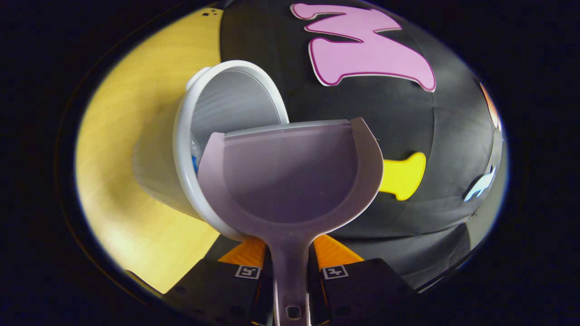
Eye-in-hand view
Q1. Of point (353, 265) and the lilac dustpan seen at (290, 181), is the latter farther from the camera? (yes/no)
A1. yes

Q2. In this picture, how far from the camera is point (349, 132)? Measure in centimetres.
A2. approximately 16.9 cm

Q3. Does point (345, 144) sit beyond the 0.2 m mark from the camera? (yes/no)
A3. no

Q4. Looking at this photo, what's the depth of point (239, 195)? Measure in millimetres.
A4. approximately 165 mm

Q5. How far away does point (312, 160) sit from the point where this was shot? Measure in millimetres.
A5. approximately 169 mm

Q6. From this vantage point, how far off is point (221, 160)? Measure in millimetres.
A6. approximately 175 mm

